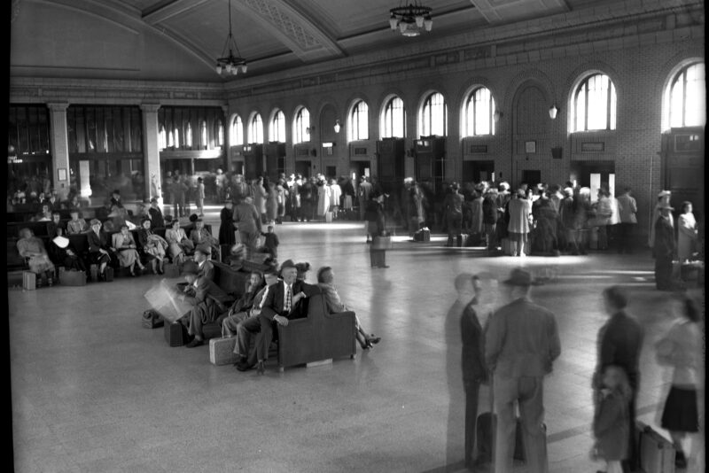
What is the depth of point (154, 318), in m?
10.047
